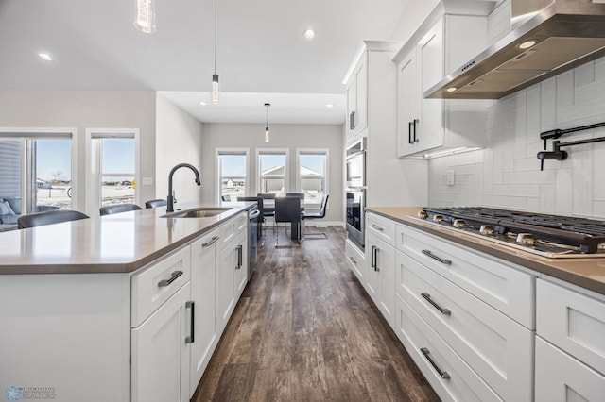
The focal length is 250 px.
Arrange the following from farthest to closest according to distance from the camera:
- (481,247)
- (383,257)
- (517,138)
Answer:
(383,257) → (517,138) → (481,247)

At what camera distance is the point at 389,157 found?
2.38 metres

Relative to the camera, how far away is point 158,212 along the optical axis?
199 centimetres

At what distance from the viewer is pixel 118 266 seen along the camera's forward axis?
2.19ft

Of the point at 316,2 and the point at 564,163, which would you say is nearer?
the point at 564,163

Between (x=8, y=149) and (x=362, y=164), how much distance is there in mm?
6114

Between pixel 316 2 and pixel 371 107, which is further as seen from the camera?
pixel 316 2

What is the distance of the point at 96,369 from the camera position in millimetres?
696

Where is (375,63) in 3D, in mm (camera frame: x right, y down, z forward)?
(685, -1286, 2381)

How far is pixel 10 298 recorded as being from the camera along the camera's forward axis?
0.67m

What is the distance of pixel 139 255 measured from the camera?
0.74m

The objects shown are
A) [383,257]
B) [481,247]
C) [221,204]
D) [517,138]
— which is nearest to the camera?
[481,247]

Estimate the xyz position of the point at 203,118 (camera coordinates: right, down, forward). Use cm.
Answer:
(-242, -202, 623)

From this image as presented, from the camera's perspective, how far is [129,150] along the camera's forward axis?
15.1 ft

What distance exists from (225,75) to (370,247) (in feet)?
11.3

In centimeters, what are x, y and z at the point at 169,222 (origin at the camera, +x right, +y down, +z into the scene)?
(-74, 12, 141)

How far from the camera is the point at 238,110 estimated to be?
5.62 meters

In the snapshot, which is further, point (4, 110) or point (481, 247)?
point (4, 110)

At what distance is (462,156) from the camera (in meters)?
2.00

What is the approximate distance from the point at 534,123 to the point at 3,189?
7219mm

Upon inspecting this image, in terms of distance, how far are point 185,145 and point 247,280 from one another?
4173 mm

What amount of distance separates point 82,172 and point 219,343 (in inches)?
180

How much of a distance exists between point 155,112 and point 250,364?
4.47 meters
